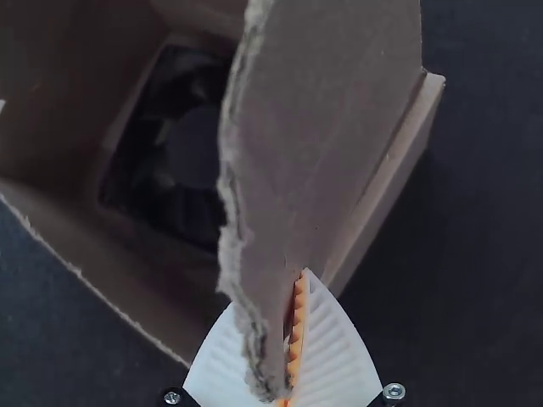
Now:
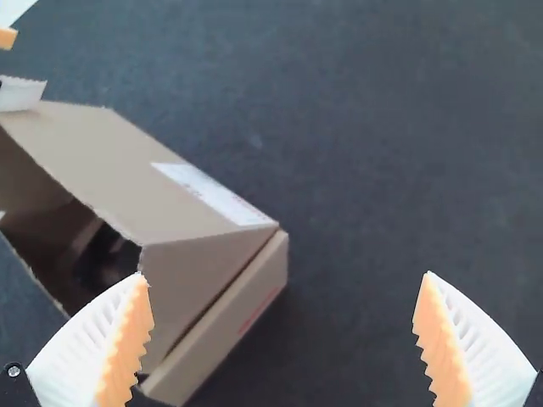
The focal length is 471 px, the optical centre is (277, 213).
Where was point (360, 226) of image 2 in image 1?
[530, 125]
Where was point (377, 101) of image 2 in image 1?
out of view
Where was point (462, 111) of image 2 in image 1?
out of view
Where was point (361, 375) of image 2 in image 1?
[516, 355]
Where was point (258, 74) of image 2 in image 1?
out of view
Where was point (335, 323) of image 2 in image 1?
[494, 276]
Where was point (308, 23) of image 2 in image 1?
out of view
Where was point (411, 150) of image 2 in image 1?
out of view
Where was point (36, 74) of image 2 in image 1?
out of view
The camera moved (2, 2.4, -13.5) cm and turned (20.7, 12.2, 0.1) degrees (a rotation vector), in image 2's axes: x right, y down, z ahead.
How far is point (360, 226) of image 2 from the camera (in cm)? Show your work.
In image 1: (530, 125)
Lens distortion: too large to triangulate
Depth ≈ 37.3 cm
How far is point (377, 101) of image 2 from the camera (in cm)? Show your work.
In image 1: out of view, so can't triangulate
Depth ≈ 43.9 cm
